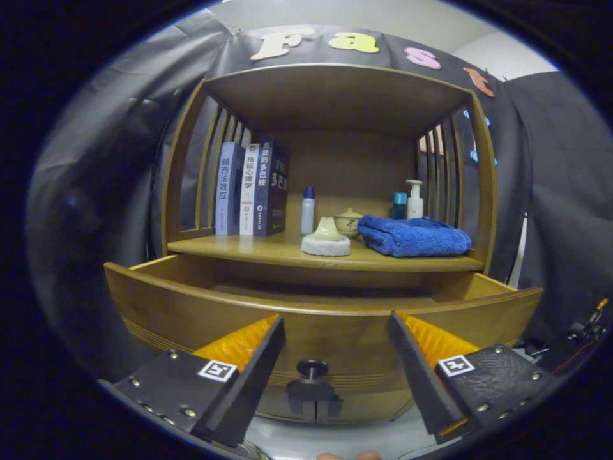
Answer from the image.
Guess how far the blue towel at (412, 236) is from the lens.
about 278 millimetres
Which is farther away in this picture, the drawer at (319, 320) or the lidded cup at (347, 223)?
the lidded cup
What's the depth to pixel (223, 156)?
about 450 millimetres
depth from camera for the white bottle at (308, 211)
about 524 millimetres
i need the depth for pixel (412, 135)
about 531 millimetres
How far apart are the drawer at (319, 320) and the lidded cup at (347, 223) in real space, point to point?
about 374 millimetres
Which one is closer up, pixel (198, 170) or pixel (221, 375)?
pixel (221, 375)
